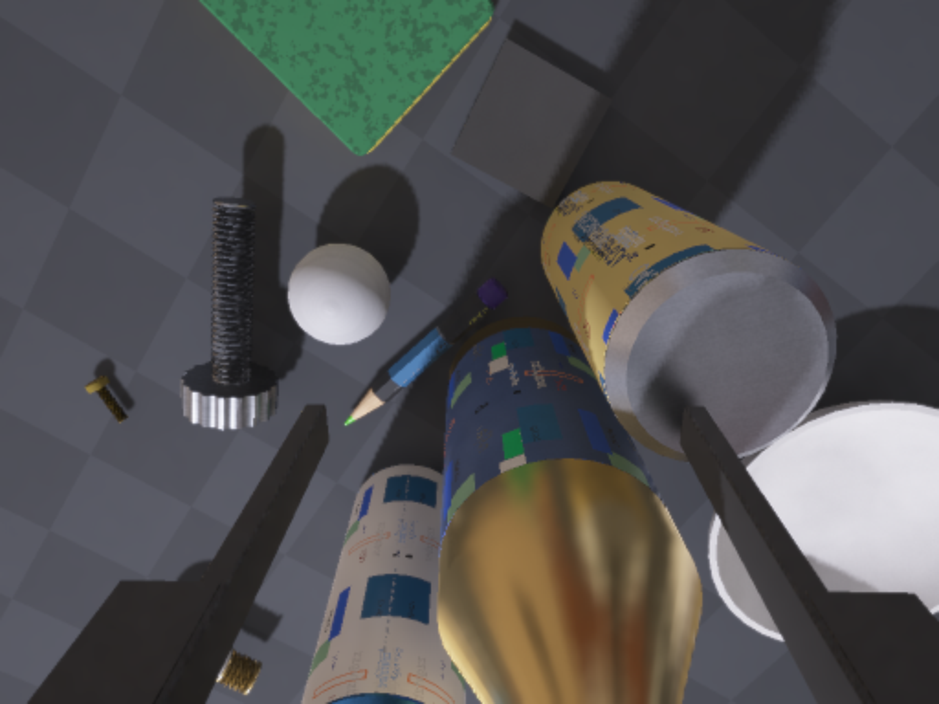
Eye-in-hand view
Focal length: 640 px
[request] Relative to the gripper's current aim, how far over and up or down is the can seen at (387, 600)? No need to be exact. Use a full sentence.
[reply] Lining up the fingers on the can seen at (387, 600) means moving them 37 mm to the left and 90 mm down.
[request] Am I closer to the pencil or to the bolt seen at (107, 396)? Use a full sentence.
[reply] Between the bolt seen at (107, 396) and the pencil, the end-of-arm tool is nearest to the pencil.
[request] Measure the sideways offset of the can seen at (686, 319) from the jaws. No need to be exact. Use a full sentence.
[reply] The sideways correction needed to align the end effector with the can seen at (686, 319) is 39 mm to the right.
[request] Determine if the tile seen at (530, 123) is positioned left of the end effector.
[reply] No
[request] tool tip to the bottle, in tool frame
No need to be exact. Use a full sentence.
[reply] The end effector reaches the bottle with its fingertips after moving 12 mm to the right, 22 mm down and 11 mm back.
